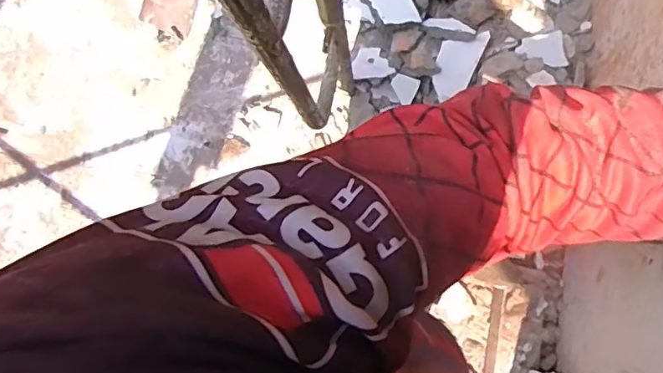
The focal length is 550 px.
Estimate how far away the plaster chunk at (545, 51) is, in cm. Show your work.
Edges: (515, 51), (565, 51)
Real span: about 12.1 cm
Span in pixels = 565 - 515 = 50 px
Distance = focal length * real span / span in pixels = 550 * 12.1 / 50 = 133.1 cm
